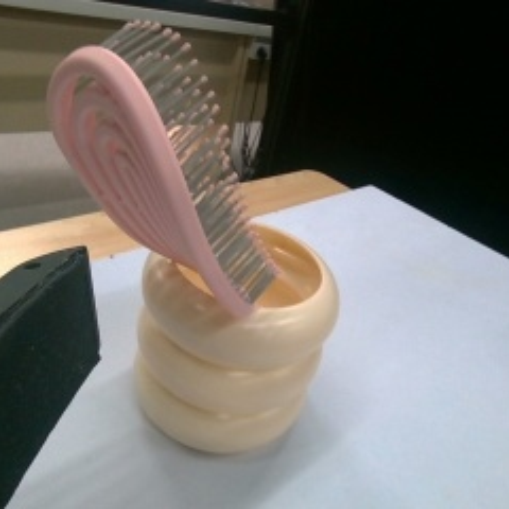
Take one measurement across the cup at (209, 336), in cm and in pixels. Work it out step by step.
True span ≈ 9.4 cm
Opposite edges: (138, 333), (322, 342)
Span in the image = √((322 - 138)² + (342 - 333)²) = 184 px
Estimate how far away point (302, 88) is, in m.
1.484
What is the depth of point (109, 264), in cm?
37.4
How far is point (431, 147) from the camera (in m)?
1.233
